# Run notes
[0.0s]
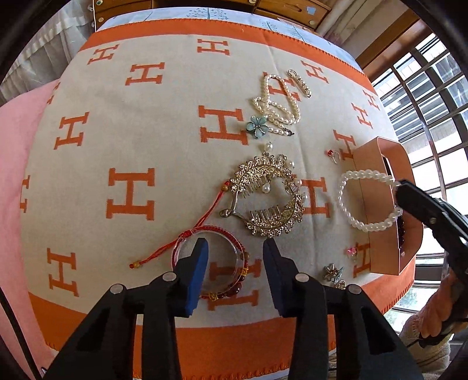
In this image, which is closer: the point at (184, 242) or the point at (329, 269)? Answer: The point at (184, 242) is in front.
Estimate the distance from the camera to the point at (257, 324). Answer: I'd estimate 13.8cm.
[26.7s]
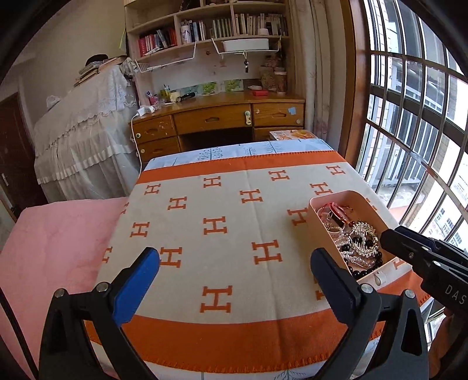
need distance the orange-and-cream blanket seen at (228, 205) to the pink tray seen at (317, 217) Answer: roughly 19.1cm
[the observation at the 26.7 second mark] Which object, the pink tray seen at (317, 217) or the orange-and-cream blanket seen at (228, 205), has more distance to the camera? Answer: My answer is the orange-and-cream blanket.
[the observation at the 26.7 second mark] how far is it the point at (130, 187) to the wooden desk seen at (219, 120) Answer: Estimated: 83.8cm.
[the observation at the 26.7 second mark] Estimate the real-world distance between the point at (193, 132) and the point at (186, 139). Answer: ~8.3cm
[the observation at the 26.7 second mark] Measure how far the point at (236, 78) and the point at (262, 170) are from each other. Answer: ~125.0cm
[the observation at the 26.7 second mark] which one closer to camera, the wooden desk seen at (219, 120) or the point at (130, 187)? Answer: That's the wooden desk seen at (219, 120).
